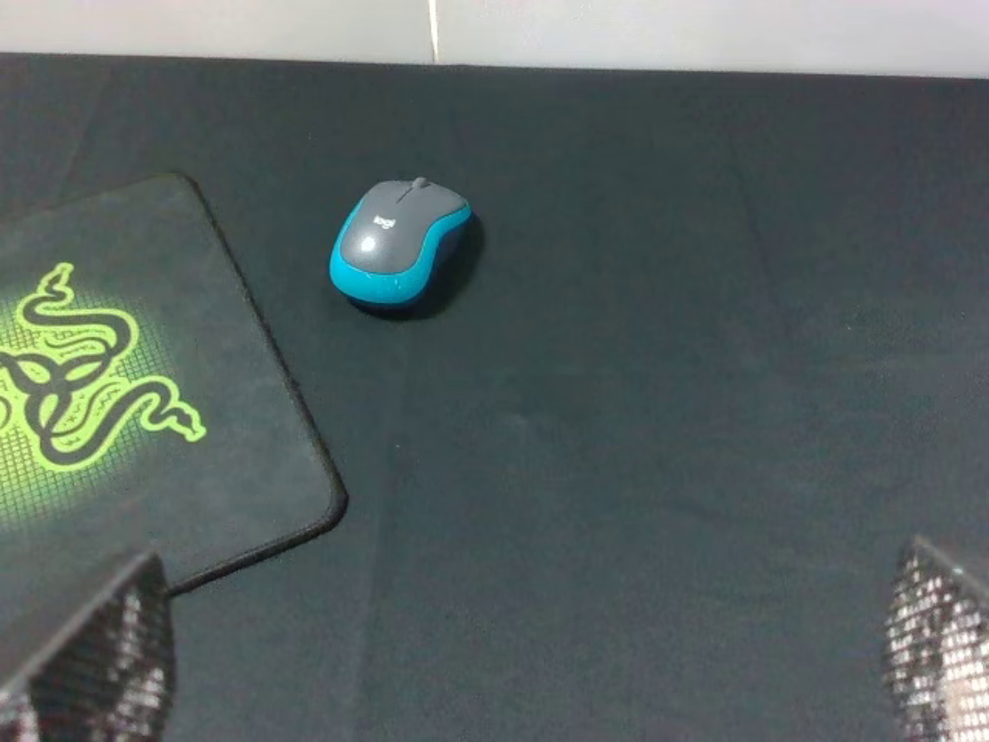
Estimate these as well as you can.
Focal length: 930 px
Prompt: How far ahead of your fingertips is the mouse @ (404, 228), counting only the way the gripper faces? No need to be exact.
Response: Approx. 0.38 m.

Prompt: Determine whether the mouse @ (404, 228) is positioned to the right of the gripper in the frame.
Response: no

